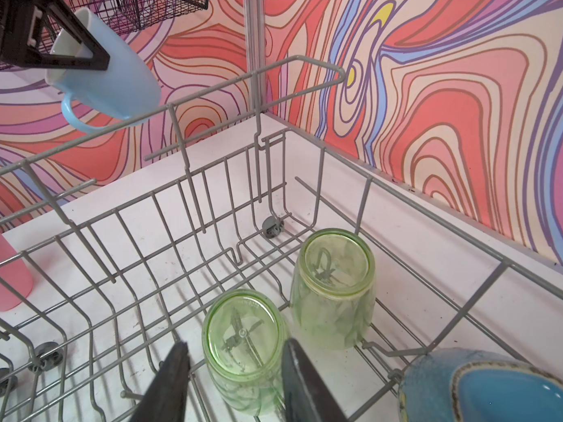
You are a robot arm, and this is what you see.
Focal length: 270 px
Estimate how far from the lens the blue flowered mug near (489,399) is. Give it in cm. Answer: 15.0
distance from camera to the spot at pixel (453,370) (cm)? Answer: 16.3
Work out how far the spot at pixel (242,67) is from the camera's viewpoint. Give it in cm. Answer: 69.5
